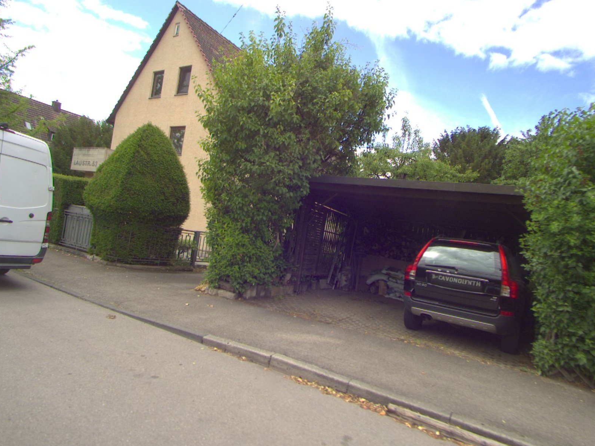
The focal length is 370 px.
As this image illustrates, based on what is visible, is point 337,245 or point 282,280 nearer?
point 282,280

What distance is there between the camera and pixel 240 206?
7.08m

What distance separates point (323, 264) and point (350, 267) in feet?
3.80

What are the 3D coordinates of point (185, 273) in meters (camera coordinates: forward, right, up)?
(10.72, -3.28, -1.42)

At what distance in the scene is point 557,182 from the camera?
479cm

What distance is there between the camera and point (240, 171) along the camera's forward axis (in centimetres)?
761

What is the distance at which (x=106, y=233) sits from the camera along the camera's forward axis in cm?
969

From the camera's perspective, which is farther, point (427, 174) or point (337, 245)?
point (427, 174)

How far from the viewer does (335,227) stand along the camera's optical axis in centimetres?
1039

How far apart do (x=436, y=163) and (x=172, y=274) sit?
28.2ft

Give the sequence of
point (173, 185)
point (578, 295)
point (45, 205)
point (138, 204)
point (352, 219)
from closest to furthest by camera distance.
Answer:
1. point (578, 295)
2. point (45, 205)
3. point (138, 204)
4. point (173, 185)
5. point (352, 219)

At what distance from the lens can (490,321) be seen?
5382 millimetres

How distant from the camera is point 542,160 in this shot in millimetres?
5488

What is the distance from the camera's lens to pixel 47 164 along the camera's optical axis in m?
6.77

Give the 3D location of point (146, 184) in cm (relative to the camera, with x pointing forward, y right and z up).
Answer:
(955, -390, 95)

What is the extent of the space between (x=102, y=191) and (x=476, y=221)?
943 cm

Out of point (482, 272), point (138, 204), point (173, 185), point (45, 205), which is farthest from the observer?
point (173, 185)

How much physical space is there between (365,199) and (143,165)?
5769mm

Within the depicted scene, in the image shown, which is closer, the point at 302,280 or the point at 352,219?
the point at 302,280

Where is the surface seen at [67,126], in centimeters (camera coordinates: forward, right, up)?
(3398, -2104, 845)

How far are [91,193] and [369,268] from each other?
8092 mm

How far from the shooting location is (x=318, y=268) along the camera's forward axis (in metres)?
9.92

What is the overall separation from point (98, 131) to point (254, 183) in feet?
104
